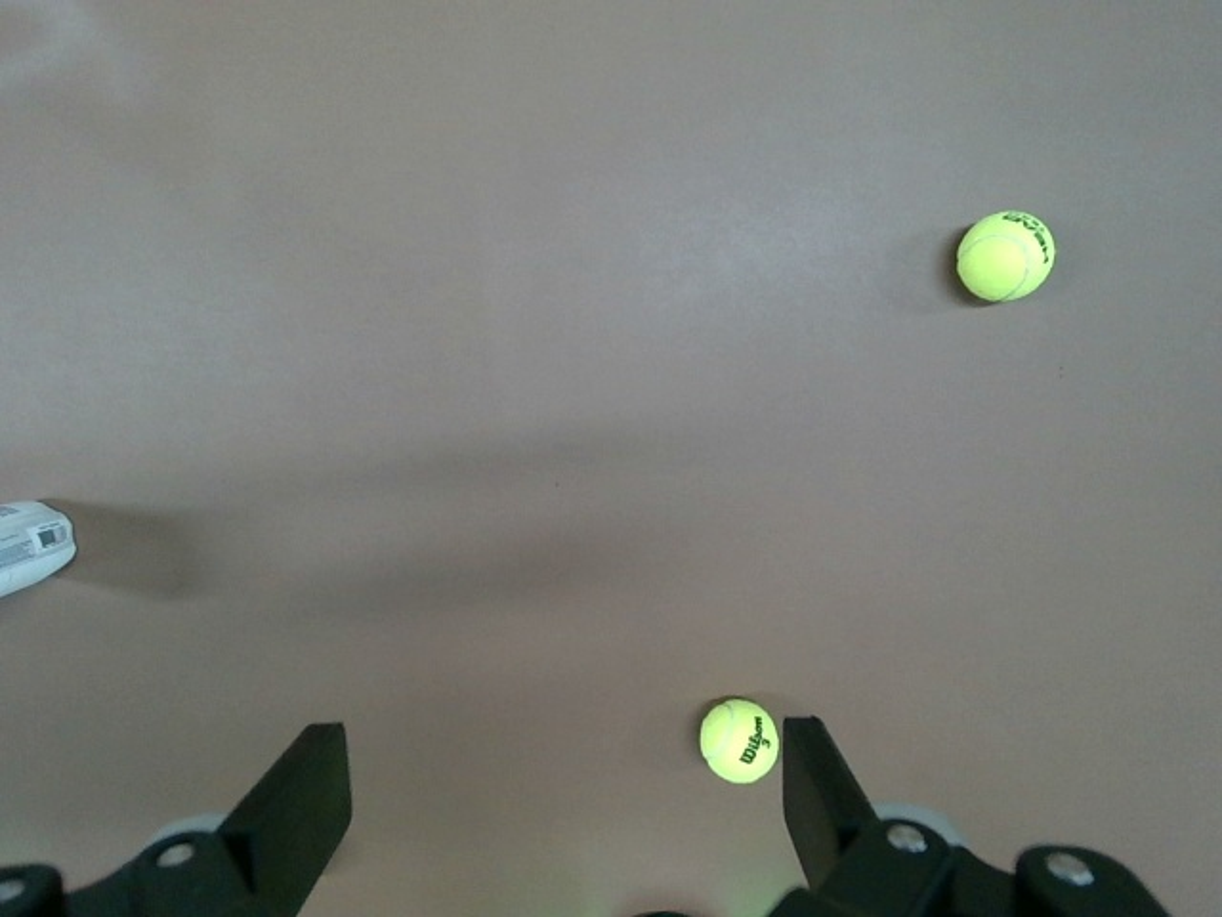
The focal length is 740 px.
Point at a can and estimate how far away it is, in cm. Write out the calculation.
Position in the image: (29, 547)
Edge pixels: (38, 501), (38, 581)
Size in pixels = 581 - 501 = 80 px
Physical size ≈ 7.3 cm
Depth = focal length · physical size / size in pixels = 740 · 7.3 / 80 = 67.5 cm
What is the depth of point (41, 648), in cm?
69.9
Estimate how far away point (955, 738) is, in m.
0.67
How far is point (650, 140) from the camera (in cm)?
59.0
